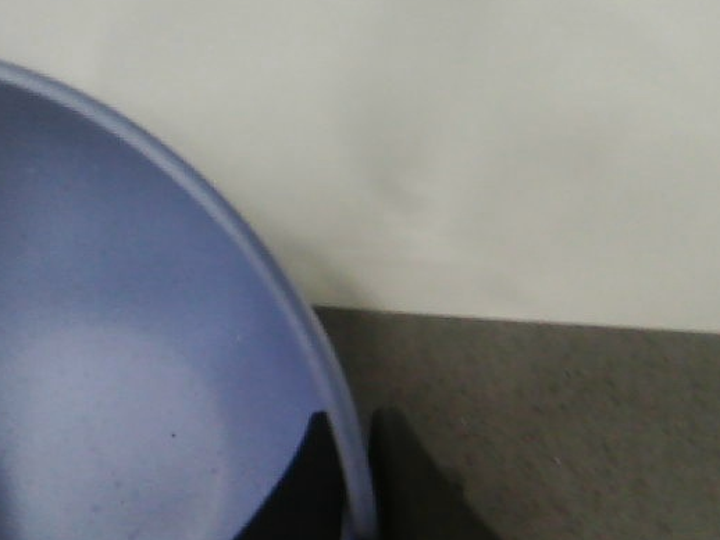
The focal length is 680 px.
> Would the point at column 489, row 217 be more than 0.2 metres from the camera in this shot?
yep
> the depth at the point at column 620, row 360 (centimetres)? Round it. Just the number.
37
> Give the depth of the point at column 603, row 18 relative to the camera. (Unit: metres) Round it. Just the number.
0.27
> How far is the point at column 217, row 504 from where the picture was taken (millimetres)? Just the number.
153
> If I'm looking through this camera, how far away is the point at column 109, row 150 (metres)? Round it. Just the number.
0.13
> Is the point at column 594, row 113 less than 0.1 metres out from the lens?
nope
